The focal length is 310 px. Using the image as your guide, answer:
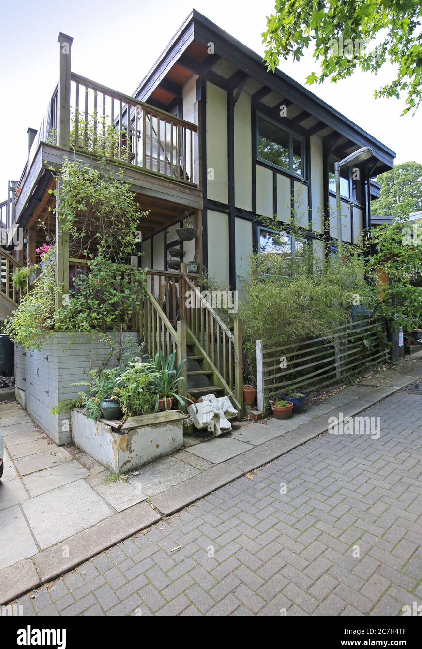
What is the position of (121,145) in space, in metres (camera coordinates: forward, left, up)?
(5.46, 1.58, 3.16)

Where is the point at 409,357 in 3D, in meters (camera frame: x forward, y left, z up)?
(9.35, -5.97, -0.99)

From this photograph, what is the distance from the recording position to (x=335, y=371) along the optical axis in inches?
255

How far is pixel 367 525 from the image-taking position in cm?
230

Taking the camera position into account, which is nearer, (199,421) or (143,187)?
(199,421)

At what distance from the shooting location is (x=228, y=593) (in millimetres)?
1748

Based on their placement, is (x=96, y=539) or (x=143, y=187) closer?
(x=96, y=539)

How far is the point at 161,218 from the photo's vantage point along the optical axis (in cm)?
696

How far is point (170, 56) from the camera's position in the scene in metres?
6.04

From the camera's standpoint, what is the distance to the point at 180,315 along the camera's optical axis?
575cm

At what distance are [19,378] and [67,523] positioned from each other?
5.67 meters

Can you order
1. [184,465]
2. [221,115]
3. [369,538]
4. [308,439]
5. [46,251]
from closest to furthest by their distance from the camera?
[369,538] < [184,465] < [308,439] < [46,251] < [221,115]

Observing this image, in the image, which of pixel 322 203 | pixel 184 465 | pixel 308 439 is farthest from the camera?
pixel 322 203

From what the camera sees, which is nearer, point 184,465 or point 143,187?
point 184,465

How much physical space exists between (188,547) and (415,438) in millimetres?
3225

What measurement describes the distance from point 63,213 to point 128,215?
92 centimetres

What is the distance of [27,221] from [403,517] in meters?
8.50

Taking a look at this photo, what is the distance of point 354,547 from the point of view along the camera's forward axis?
208 cm

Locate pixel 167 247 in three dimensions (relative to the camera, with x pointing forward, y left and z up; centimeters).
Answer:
(737, 104, 183)

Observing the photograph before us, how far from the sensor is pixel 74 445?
4.20 m

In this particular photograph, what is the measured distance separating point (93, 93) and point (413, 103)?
5659 mm

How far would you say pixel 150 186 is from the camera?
18.0 feet

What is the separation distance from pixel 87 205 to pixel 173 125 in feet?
9.67
